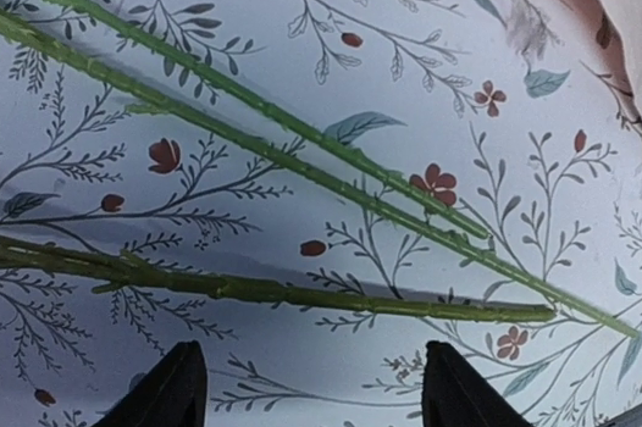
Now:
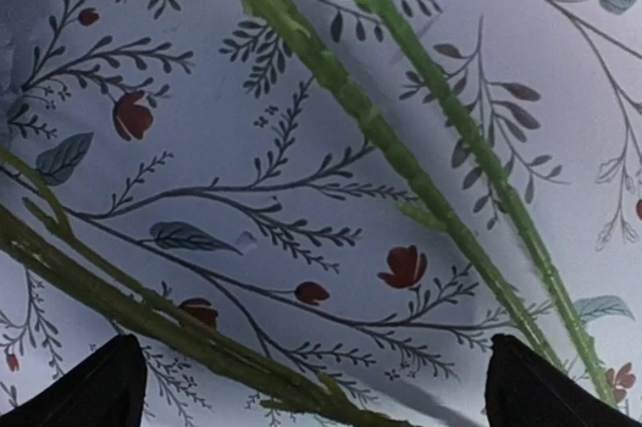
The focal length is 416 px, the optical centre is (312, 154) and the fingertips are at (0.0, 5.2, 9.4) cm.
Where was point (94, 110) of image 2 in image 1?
out of view
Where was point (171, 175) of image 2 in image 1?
[4, 165]
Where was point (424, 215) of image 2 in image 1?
[146, 108]
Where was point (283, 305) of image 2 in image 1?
[98, 220]
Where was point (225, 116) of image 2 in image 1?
[22, 113]
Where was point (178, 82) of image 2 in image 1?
out of view
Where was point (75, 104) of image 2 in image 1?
out of view
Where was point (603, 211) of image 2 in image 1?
[310, 54]
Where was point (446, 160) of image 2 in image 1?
[161, 73]
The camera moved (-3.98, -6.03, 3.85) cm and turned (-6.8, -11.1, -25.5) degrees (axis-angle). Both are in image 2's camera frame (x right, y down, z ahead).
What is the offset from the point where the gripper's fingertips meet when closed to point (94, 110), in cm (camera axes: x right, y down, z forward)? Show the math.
Match in image 1: out of view, so can't triangulate
Estimated depth ≈ 10.2 cm
Right of the camera ≈ -5.9 cm
Down from the camera ≈ -1.2 cm
From the fingertips = (right, down, depth) - fingertips = (-5.9, -1.2, 10.2) - (0.0, 5.2, 9.4) = (-5.9, -6.4, 0.8) cm
If I closed now, would that point be between the fingertips? no
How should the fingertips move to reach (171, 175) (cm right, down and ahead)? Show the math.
Match in image 1: (4, 165)
Lens distortion: too large to triangulate
Estimated depth ≈ 10.2 cm
Right of the camera = (x - centre x) × depth / focal length = (171 - 312) × 10.2 / 416 = -3.5 cm
Down from the camera = (y - centre y) × depth / focal length = (175 - 154) × 10.2 / 416 = 0.5 cm
From the fingertips = (right, down, depth) - fingertips = (-3.5, 0.5, 10.2) - (0.0, 5.2, 9.4) = (-3.5, -4.7, 0.8) cm
If I closed now, would that point be between the fingertips? no
